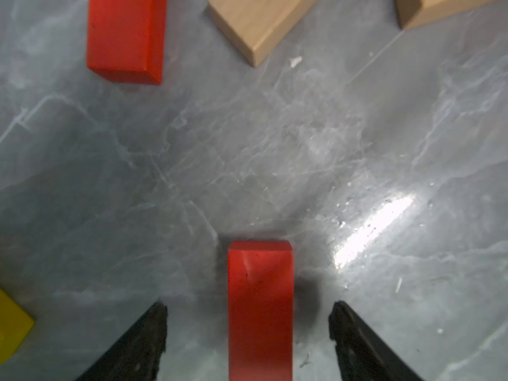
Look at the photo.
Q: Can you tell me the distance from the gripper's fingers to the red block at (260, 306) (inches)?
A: 0.2in
